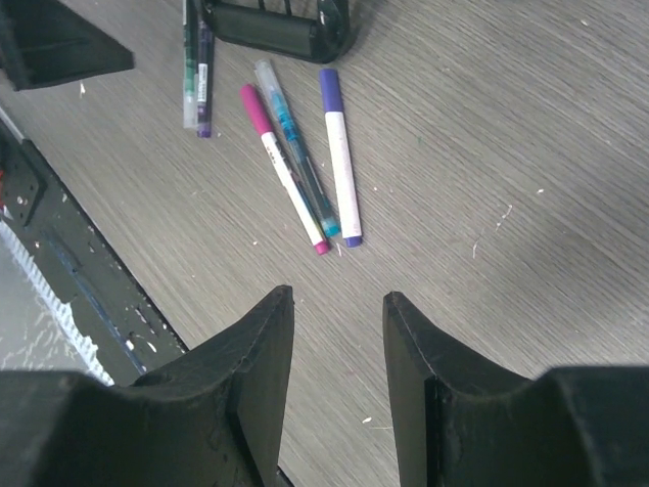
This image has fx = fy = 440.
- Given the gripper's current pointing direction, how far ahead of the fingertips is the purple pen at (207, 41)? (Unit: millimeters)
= 271
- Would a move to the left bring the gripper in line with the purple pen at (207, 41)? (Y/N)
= Y
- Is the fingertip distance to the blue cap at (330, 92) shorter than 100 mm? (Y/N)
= N
